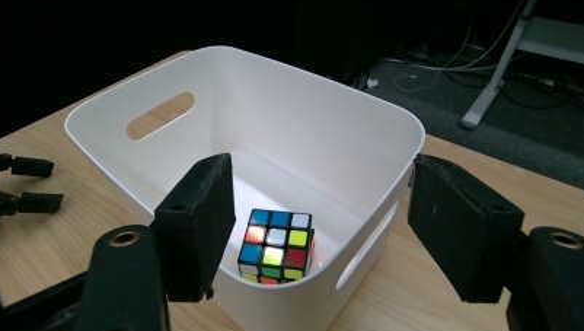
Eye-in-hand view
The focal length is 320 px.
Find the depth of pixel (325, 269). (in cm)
15.8
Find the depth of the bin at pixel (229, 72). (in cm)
36.1
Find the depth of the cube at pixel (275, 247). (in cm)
26.5
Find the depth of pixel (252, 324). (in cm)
21.8
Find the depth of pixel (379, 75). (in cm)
182.3
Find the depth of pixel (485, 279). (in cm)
7.2
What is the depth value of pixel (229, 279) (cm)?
16.1
